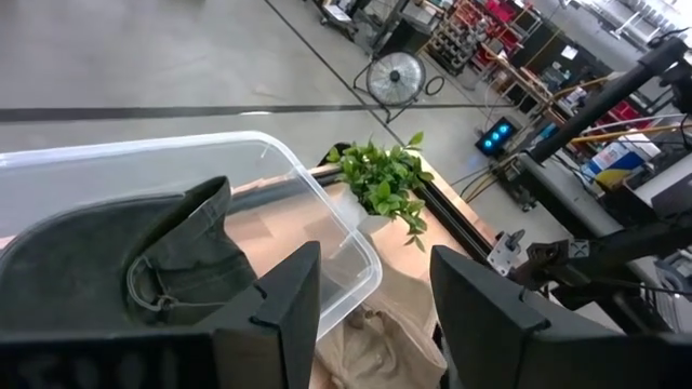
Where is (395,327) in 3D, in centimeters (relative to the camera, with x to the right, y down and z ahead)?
(5.7, 16.1, 42.7)

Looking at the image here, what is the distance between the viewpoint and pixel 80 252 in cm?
24.4

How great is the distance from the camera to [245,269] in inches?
15.67

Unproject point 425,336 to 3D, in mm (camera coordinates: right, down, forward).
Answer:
(93, 169, 421)

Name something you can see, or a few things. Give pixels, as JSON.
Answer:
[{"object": "floor fan", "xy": [395, 79]}]

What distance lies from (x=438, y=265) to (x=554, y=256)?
0.657 metres

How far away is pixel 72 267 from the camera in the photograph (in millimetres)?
239

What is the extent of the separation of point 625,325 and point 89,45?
256.6cm

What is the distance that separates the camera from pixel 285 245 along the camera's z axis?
47.7cm

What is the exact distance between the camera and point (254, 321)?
61 mm

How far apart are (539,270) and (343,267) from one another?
502 millimetres

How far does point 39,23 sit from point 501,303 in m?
2.538

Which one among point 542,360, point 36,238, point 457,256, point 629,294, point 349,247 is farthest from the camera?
point 629,294

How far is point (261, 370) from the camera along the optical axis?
5.2cm

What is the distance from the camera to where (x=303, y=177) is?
0.363 metres

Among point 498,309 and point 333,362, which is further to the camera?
point 333,362

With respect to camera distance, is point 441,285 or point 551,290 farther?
point 551,290

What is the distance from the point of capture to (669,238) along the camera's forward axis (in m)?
0.514
